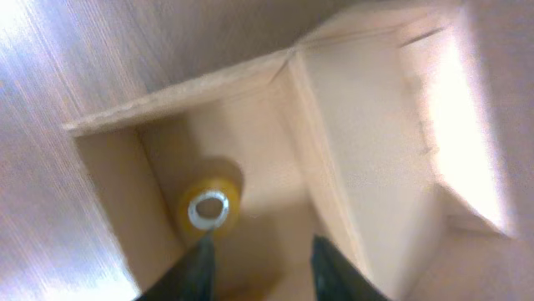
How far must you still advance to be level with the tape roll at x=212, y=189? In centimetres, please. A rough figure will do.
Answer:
14
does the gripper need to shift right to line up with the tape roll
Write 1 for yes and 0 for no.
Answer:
0
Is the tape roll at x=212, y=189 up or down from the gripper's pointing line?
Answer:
down
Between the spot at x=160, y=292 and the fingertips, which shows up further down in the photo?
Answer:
the spot at x=160, y=292
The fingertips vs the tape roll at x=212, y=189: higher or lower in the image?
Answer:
lower
